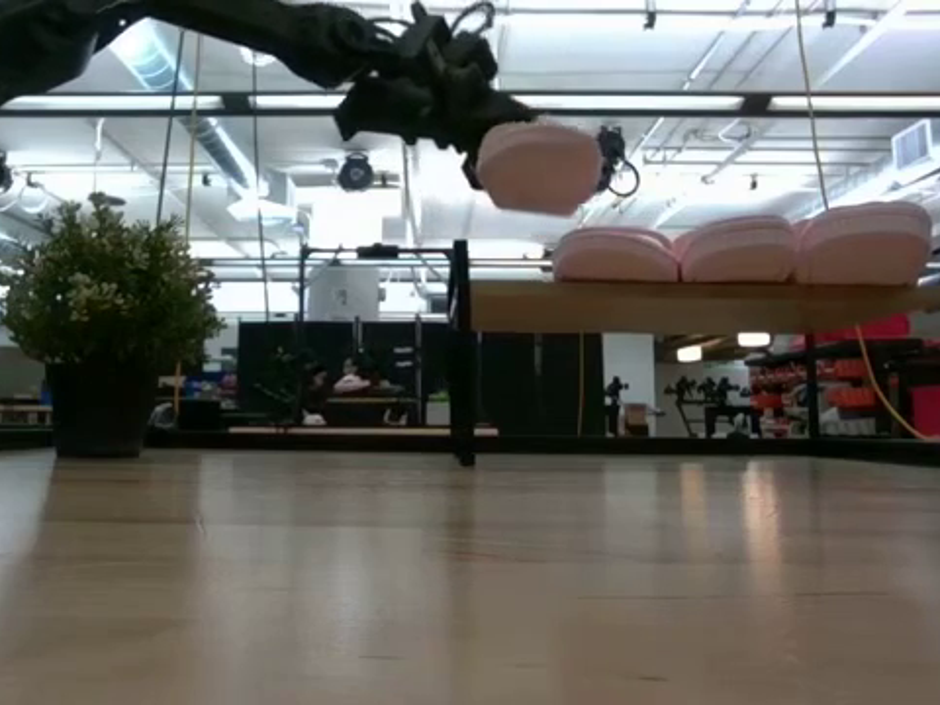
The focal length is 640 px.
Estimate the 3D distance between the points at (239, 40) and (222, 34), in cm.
1.7
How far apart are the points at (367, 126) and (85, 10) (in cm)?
27.0
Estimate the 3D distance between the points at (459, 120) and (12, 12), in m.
0.350
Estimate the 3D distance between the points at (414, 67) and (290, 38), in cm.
14.2
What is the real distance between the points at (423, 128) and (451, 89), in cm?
5.2
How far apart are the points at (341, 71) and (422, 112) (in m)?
0.107
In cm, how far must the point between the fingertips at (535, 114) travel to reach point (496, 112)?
3.5
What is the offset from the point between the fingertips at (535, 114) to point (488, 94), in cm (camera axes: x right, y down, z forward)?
-4.0, -2.3, 1.4
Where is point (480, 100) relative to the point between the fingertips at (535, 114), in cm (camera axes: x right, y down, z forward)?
-4.7, -1.9, 1.7
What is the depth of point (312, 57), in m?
0.619
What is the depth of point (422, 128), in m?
0.617
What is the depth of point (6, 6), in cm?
45.3
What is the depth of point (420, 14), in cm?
54.4
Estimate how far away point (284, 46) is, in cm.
60.6
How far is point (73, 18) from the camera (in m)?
0.470
